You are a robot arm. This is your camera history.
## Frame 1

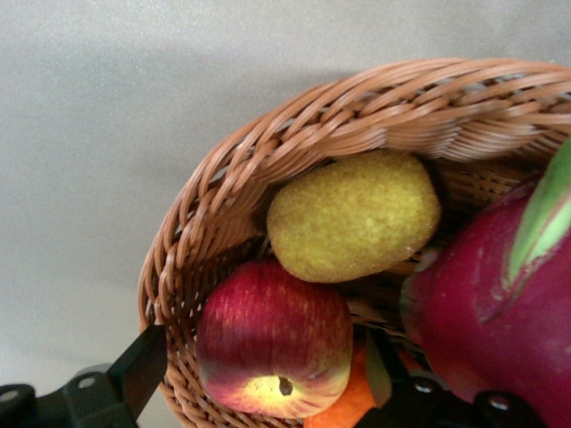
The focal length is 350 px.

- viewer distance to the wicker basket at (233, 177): 118 millimetres
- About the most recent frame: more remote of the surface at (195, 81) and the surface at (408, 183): the surface at (195, 81)
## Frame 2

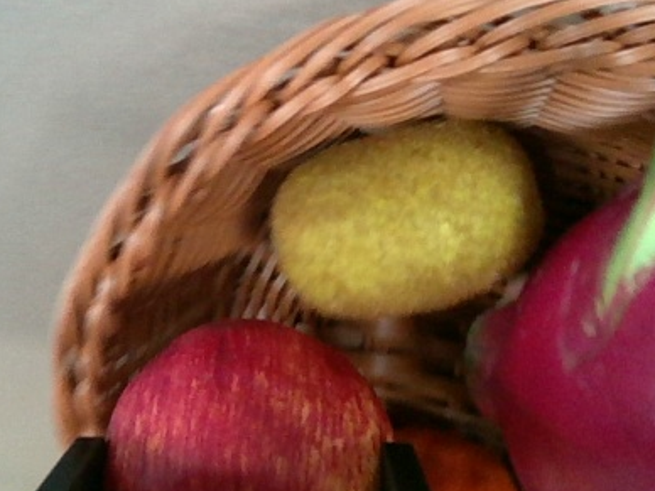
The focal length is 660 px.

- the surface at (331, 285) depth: 156 millimetres
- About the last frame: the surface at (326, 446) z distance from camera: 138 millimetres
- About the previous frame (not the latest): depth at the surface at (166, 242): 135 millimetres
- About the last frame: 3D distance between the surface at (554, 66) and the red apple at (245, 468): 105 millimetres
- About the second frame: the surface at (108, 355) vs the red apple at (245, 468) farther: the surface at (108, 355)
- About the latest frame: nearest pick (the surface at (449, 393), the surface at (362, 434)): the surface at (362, 434)
